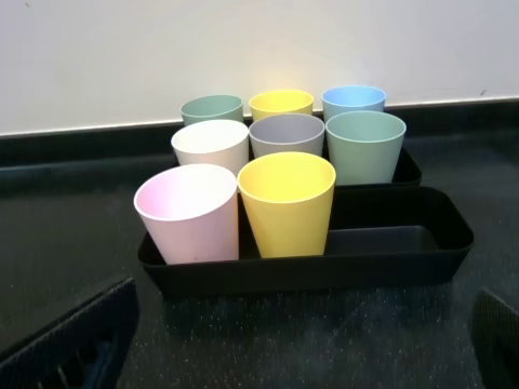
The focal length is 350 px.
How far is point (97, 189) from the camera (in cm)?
45.7
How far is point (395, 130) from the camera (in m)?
0.34
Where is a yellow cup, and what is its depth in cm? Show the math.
Pixel: (287, 179)
Edges: (285, 152), (291, 256)
Span in pixels = sqrt((291 - 285)^2 + (256 - 152)^2) = 104 px
True span ≈ 8.7 cm
Distance = focal length * true span / span in pixels = 350 * 8.7 / 104 = 29.3 cm
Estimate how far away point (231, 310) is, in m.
0.28
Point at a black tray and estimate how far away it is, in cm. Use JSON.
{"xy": [399, 239], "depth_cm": 33.5}
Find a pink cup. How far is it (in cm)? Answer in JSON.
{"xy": [186, 201], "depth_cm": 29.4}
